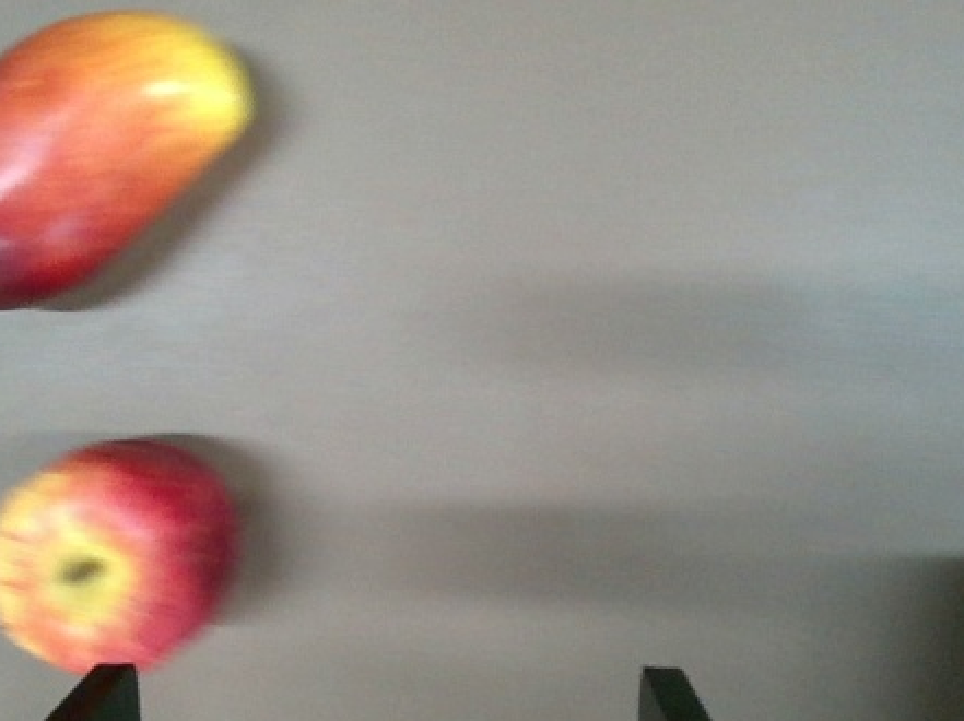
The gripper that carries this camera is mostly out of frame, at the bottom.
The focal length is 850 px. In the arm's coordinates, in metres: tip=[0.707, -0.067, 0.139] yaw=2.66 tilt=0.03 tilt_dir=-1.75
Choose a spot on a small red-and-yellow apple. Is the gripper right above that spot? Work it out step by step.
Small red-and-yellow apple: pixel (108, 553)
Going straight down, the gripper lands at: (417, 541)
Offset right in the image ≈ -0.086 m
Offset up in the image ≈ 0.013 m
Image right, in the arm's axes = (cos(yaw), sin(yaw)) = (cos(2.66), sin(2.66)) = (-0.886, 0.463)
Image up, in the arm's axes = (-sin(yaw), cos(yaw)) = (-0.463, -0.886)
Move = offset right * image right + offset up * image up = -0.086 * (-0.886, 0.463) + 0.013 * (-0.463, -0.886) = (0.070, -0.051) m
Goal = tip + move = (0.707, -0.067) + (0.070, -0.051) = (0.777, -0.118) m
Distance to move = sqrt(0.070^2 + (-0.051)^2) = 0.087 m
Lined up (within 0.02 m)? 0.087 >= 0.02, so no
